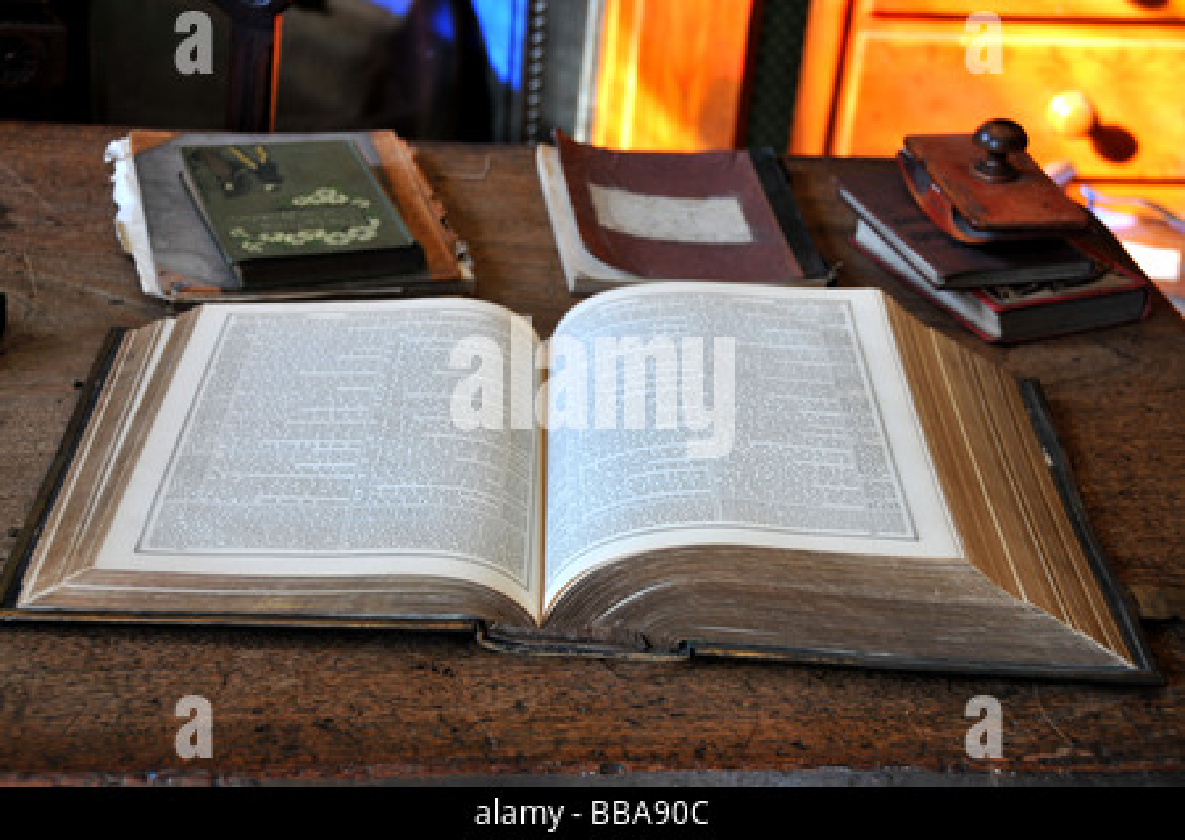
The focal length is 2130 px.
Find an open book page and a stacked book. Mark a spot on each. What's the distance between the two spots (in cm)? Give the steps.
Open book page: at (333, 451), depth: about 111.9 cm
Stacked book: at (996, 267), depth: about 131.2 cm
Offset across the image: about 40.2 cm
Depth offset = 131.2 - 111.9 = 19.3 cm
Straight-line distance = sqrt(offset across the image^2 + depth offset^2) = sqrt(40.2^2 + 19.3^2) = 44.6 cm
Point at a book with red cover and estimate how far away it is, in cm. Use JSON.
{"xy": [1025, 298], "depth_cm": 130.8}
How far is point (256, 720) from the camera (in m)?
1.000
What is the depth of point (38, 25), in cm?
175.2
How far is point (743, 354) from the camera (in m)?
1.193
